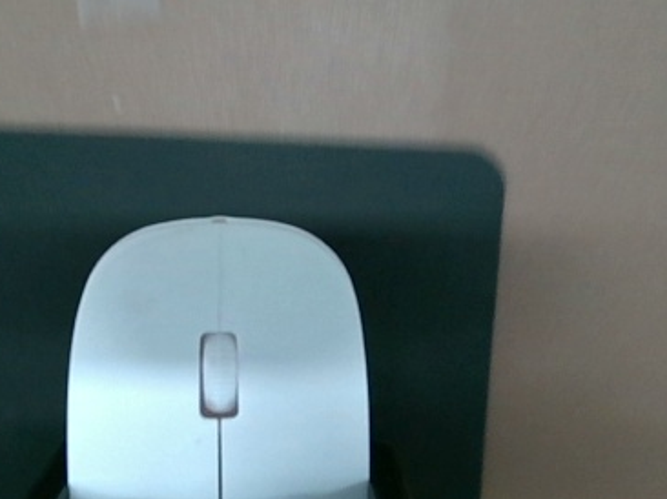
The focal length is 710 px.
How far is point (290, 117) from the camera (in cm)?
19.4
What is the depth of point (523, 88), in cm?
19.2
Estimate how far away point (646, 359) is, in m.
0.20
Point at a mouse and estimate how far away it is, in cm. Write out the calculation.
Position in the image: (217, 394)
Edge pixels: (66, 427), (369, 427)
Size in pixels = 369 − 66 = 303 px
Actual size ≈ 6.0 cm
Distance = focal length × actual size / size in pixels = 710 × 6.0 / 303 = 14.1 cm
